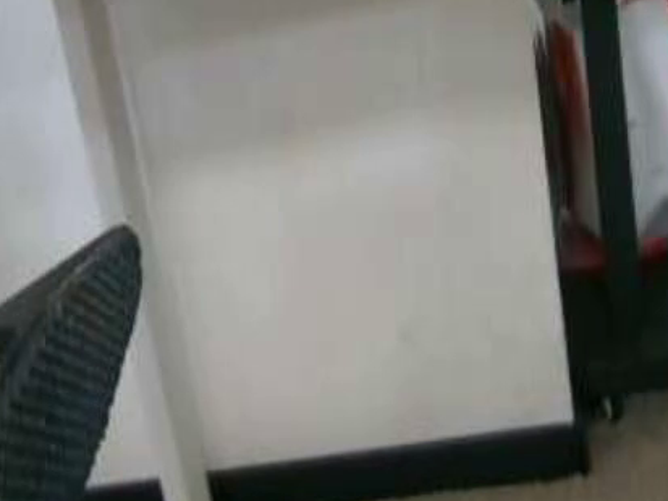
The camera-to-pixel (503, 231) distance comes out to 34.5 inches.
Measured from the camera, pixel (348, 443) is 38.6 inches away.
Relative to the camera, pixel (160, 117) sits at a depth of 36.1 inches.
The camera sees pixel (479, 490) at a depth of 37.1 inches.
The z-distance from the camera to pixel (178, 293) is 38.1 inches.
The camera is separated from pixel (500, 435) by 36.8 inches.
